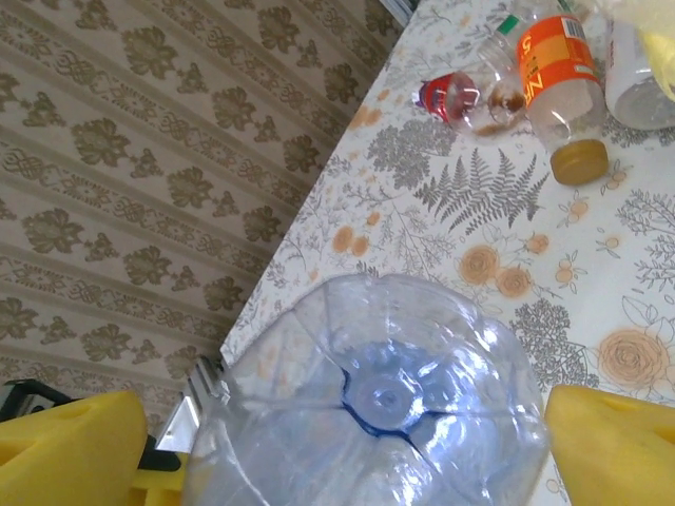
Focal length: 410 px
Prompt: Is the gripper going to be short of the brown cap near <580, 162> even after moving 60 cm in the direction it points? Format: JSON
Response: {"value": false}

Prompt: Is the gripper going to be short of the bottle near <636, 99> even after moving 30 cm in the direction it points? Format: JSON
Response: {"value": false}

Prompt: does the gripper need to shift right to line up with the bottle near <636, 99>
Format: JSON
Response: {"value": true}

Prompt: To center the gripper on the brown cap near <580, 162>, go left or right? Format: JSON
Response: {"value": "right"}

